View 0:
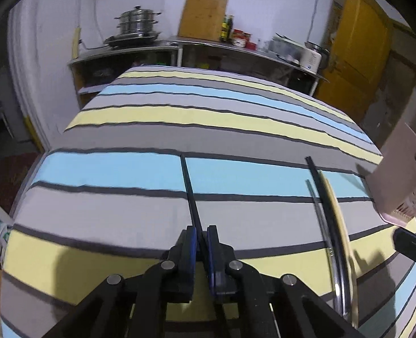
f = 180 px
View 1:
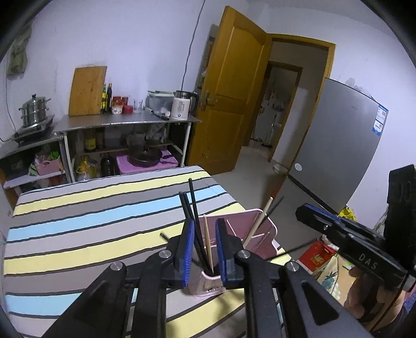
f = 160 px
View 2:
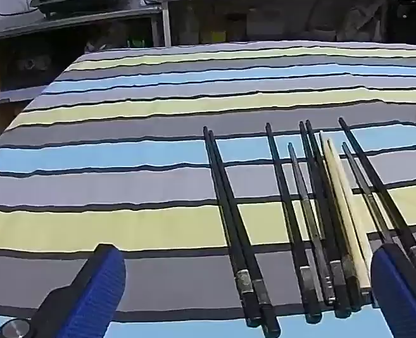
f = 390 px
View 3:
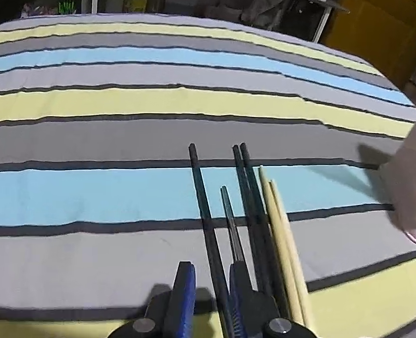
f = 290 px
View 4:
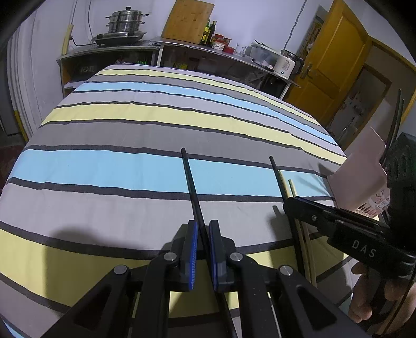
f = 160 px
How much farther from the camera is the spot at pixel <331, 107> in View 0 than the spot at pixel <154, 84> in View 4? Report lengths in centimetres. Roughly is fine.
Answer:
20 cm
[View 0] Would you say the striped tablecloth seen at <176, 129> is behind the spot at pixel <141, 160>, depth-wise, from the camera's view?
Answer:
yes
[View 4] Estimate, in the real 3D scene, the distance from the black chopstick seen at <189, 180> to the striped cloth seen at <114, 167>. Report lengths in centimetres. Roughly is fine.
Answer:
7 cm
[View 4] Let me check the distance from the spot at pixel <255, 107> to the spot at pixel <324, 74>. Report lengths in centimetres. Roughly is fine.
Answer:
149 cm
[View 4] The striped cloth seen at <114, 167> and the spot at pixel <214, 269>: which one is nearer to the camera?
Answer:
the spot at pixel <214, 269>
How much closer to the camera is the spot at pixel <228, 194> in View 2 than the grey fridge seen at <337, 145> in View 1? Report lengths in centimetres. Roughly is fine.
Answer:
42 cm
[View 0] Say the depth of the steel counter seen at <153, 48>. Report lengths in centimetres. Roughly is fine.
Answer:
80 cm
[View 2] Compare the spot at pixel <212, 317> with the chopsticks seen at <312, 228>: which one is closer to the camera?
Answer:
the spot at pixel <212, 317>
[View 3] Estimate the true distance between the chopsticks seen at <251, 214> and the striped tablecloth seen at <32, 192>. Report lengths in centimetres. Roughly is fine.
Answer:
15 cm
